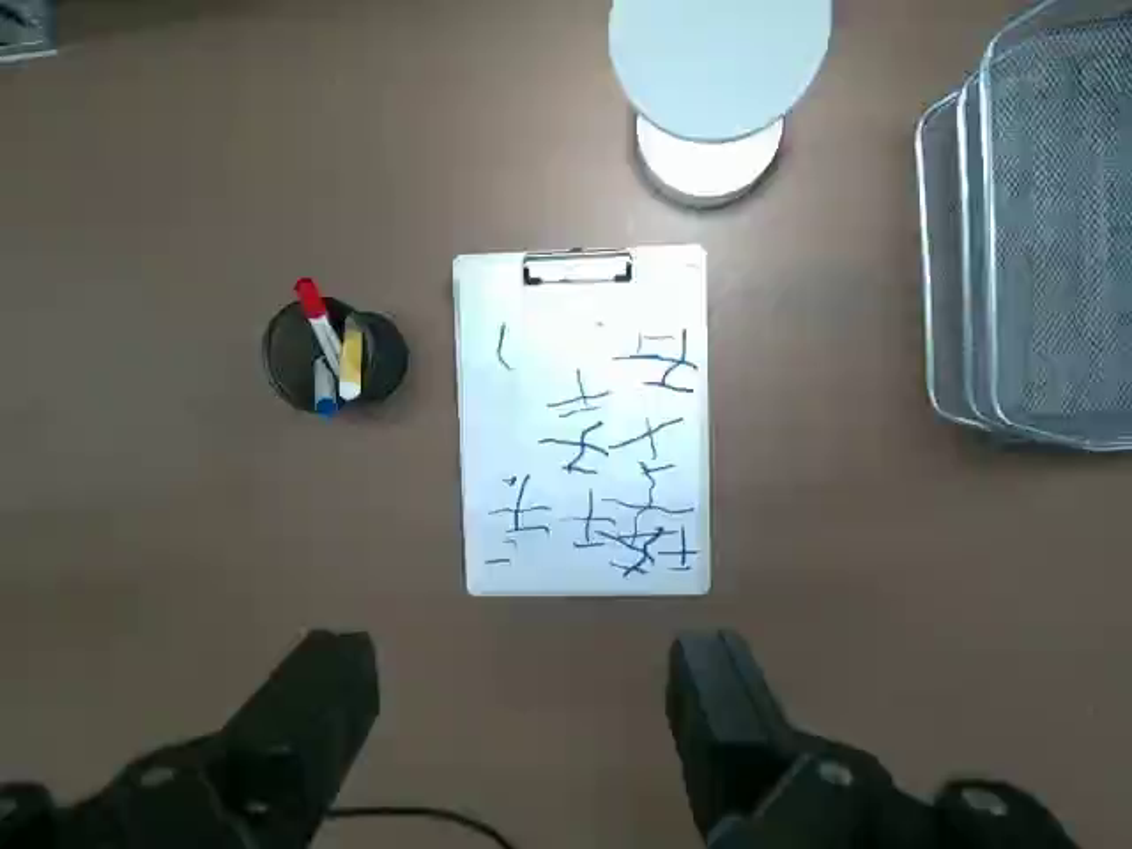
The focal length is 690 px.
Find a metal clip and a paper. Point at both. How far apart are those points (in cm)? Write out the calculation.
Metal clip: pixel (579, 266), depth ≈ 59.6 cm
Paper: pixel (586, 427), depth ≈ 60.9 cm
Gap across the image ≈ 14.0 cm
Depth gap = 60.9 - 59.6 = 1.3 cm
Straight-line distance = √(gap across the image² + depth gap²) = √(14.0² + 1.3²) = 14.1 cm
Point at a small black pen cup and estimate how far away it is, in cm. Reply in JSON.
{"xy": [333, 356], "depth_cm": 53.3}
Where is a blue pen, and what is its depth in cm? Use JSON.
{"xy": [326, 395], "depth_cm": 50.6}
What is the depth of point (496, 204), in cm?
60.2
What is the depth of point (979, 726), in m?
0.607
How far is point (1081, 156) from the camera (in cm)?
48.5
